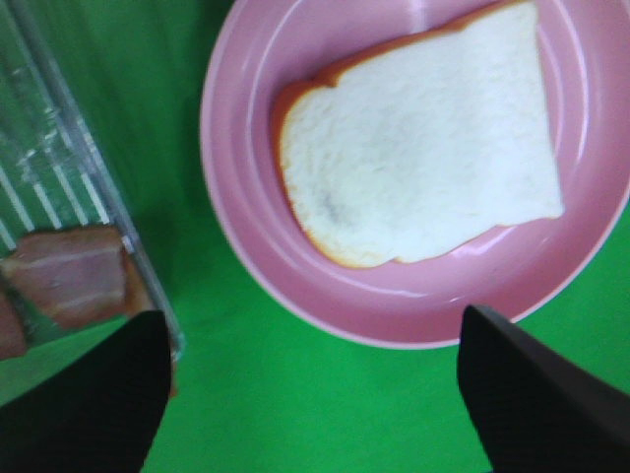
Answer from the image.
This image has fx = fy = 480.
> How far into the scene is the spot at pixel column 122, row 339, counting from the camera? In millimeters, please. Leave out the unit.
100
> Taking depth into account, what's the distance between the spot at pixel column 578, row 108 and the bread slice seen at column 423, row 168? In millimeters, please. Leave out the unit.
93
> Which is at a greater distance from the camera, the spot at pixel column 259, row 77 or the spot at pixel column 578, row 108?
spot at pixel column 578, row 108
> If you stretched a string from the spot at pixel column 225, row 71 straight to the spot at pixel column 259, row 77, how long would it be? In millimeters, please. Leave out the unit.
22
